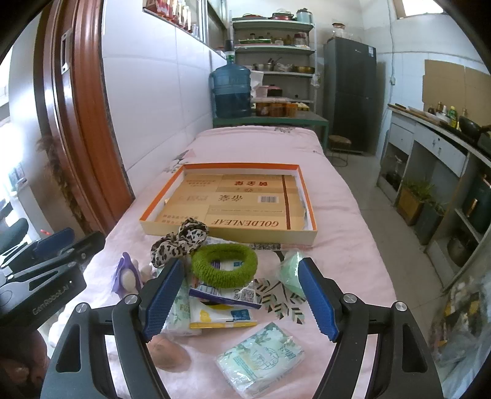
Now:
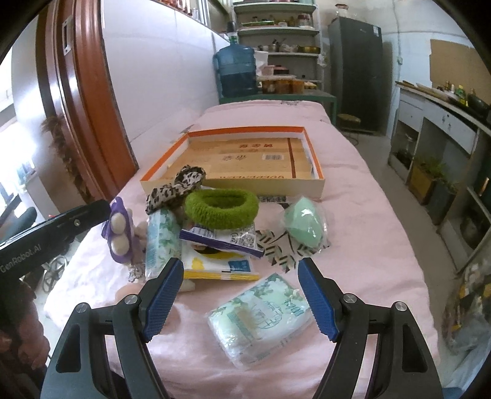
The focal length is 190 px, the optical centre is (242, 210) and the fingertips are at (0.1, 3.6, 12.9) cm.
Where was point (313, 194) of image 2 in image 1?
[305, 242]
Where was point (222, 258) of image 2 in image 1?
[226, 309]
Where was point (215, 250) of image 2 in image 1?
[220, 304]
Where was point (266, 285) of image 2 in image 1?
[265, 334]
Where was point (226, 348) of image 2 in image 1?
[234, 384]
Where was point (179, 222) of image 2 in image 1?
[184, 274]
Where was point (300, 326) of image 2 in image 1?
[293, 365]
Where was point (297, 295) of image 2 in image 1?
[290, 342]
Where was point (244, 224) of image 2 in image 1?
[245, 283]
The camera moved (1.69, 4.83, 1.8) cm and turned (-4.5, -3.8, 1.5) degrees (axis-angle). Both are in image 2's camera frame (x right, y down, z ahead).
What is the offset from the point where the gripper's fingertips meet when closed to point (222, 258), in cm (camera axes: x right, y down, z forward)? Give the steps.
Match in image 1: (226, 309)
Lens distortion: too large to triangulate
Depth by eye ≈ 18.5 cm
Right of the camera ≈ -1.9 cm
Down from the camera ≈ 4.9 cm
Offset = (right, down, depth) - fingertips = (-1.9, 4.9, 18.5) - (0.1, 3.6, 12.9) = (-2.0, 1.3, 5.6) cm
Is that point where the fingertips would close? no
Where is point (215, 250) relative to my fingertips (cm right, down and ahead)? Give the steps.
Match in image 1: (220, 304)
Lens distortion: too large to triangulate
Depth by eye ≈ 19.3 cm
Right of the camera = (x - centre x) * depth / focal length = (215 - 242) * 19.3 / 190 = -2.7 cm
Down from the camera = (y - centre y) * depth / focal length = (250 - 210) * 19.3 / 190 = 4.1 cm
Offset = (right, down, depth) - fingertips = (-2.7, 4.1, 19.3) - (0.1, 3.6, 12.9) = (-2.8, 0.5, 6.4) cm
Is that point where the fingertips would close? no
